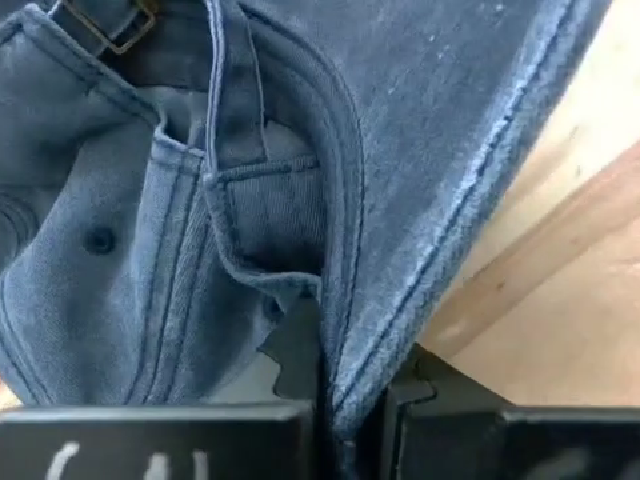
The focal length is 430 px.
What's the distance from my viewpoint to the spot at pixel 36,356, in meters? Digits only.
0.129
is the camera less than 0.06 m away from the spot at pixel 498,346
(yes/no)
no
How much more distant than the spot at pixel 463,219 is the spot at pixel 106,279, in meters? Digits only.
0.062
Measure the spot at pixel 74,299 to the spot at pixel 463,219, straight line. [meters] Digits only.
0.118
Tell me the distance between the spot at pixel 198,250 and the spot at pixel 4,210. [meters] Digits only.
0.080
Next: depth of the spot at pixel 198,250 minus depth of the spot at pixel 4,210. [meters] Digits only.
-0.023
